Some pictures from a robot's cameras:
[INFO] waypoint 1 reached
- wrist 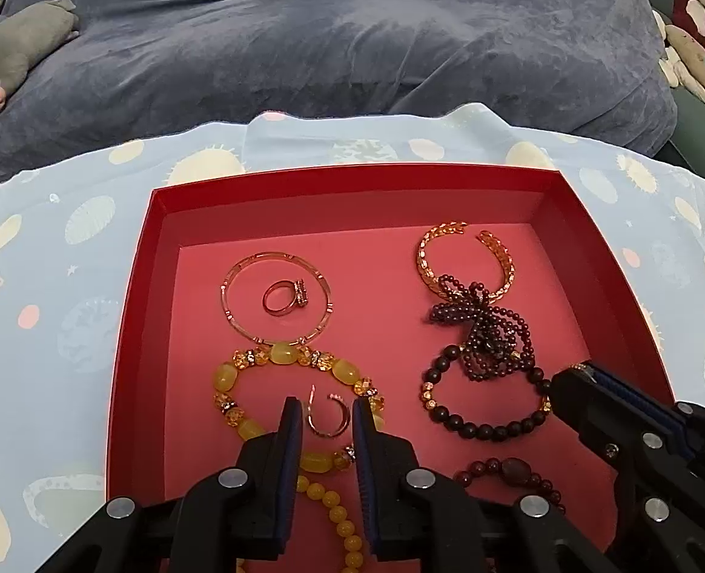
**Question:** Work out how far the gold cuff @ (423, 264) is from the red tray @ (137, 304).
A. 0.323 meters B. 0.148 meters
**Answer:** B. 0.148 meters

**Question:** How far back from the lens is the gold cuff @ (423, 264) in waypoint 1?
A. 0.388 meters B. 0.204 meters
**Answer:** B. 0.204 meters

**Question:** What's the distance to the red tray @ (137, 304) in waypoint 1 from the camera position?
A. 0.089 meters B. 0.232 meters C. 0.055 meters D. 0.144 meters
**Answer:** D. 0.144 meters

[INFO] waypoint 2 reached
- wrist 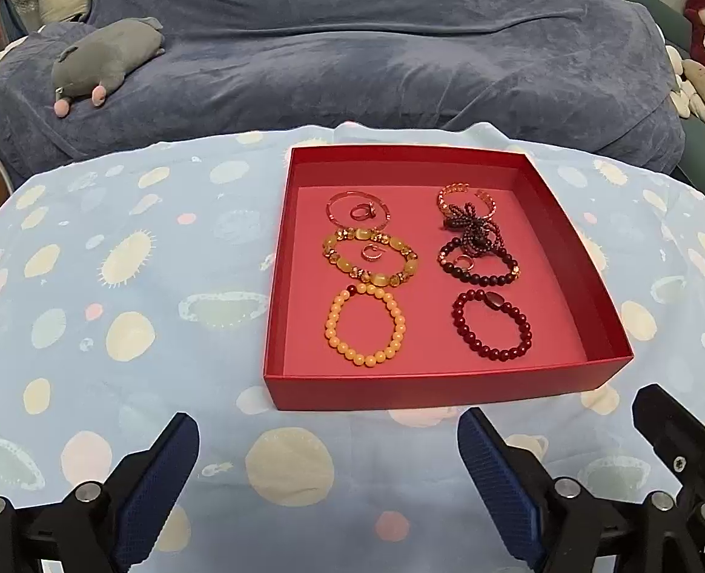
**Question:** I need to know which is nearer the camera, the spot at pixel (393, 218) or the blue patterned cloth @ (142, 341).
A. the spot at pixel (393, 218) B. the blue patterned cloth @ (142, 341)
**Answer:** B. the blue patterned cloth @ (142, 341)

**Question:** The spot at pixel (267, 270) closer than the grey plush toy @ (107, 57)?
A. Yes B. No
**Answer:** A. Yes

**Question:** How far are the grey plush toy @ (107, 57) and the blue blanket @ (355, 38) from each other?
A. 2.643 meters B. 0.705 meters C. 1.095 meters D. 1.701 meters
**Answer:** B. 0.705 meters

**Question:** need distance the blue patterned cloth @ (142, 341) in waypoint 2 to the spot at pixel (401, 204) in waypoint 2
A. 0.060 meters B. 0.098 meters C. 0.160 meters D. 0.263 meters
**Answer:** D. 0.263 meters

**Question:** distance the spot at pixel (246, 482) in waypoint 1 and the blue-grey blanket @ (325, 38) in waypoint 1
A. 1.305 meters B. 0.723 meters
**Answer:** B. 0.723 meters

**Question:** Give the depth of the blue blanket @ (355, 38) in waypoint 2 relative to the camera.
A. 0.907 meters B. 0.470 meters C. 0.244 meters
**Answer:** A. 0.907 meters

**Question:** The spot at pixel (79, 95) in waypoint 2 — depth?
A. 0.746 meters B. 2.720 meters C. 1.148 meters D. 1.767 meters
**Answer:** A. 0.746 meters

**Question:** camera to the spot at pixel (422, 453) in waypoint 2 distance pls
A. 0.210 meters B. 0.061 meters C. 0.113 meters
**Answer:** A. 0.210 meters

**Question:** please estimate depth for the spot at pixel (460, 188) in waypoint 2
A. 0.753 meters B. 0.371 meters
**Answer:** B. 0.371 meters

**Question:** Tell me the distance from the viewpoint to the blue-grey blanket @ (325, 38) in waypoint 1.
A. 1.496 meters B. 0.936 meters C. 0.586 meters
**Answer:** C. 0.586 meters

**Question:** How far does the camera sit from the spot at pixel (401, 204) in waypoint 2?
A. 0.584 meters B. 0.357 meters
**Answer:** B. 0.357 meters

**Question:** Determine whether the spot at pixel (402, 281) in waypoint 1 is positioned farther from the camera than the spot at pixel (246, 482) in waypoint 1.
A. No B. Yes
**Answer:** B. Yes

